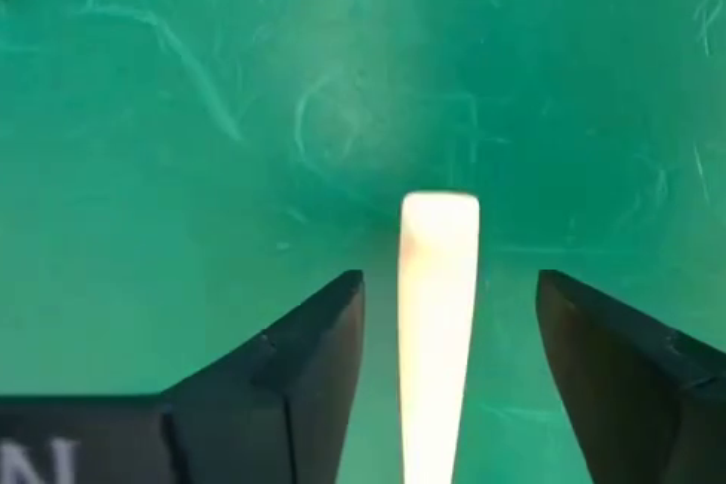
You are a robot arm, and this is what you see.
What is the projected distance from the fingertips to the cream handle located at <438, 298> along the approach direction? Tell me briefly.
Answer: Something like 14 millimeters.
How much left-right adjustment before the fingers are lined up with the cream handle located at <438, 298>? Tell me briefly.
Answer: Should be 5 millimeters to the left.
